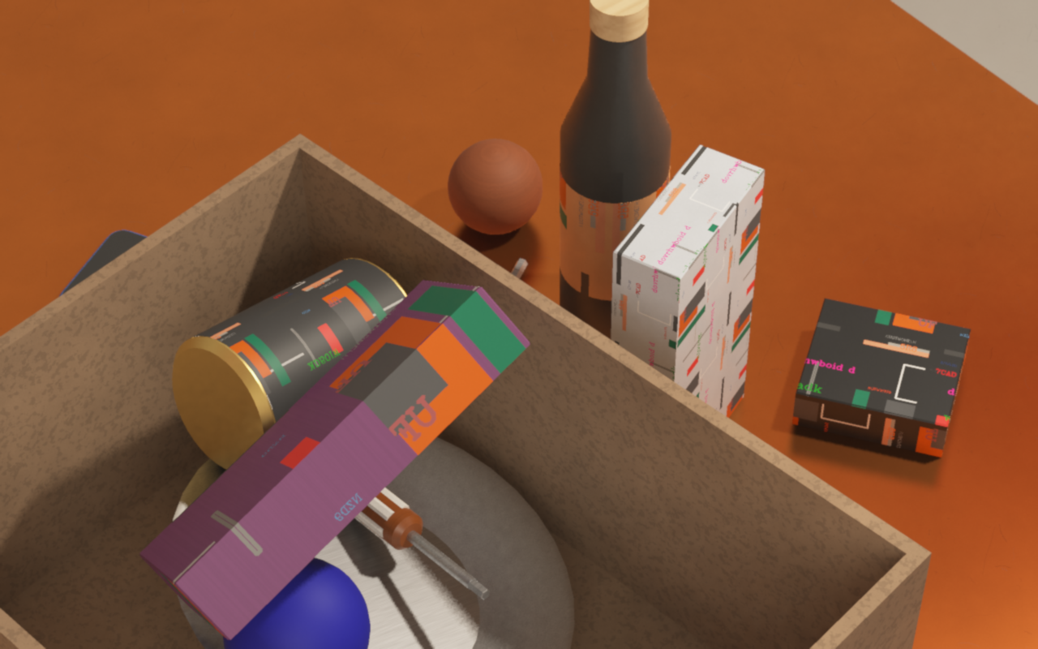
In terms of distance to the camera, between the can near (275, 354) and the ball near (495, 186) the larger belongs to the ball.
The box near (881, 377) has a depth from the camera of 48 inches.
Between the spot at pixel (426, 146) and the spot at pixel (596, 586), the one that lies farther from the camera is the spot at pixel (426, 146).
The z-distance from the camera to the spot at pixel (152, 281) is 44 inches.
Judging by eye, the spot at pixel (939, 191) is 54 inches from the camera.
Of the spot at pixel (751, 345) and the spot at pixel (466, 268), the lower depth value goes to the spot at pixel (466, 268).
The depth of the spot at pixel (42, 489) is 45 inches.
As the crow flies, the ball near (495, 186) to the can near (275, 354) is 11 inches.
